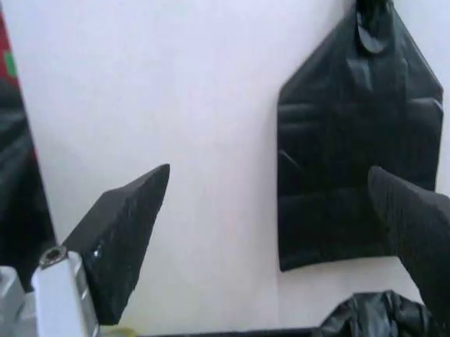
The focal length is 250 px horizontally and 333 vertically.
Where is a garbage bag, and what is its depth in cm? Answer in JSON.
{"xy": [360, 107], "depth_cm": 42.2}
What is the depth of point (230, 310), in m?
0.56
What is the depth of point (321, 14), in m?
0.40
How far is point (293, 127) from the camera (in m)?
0.42
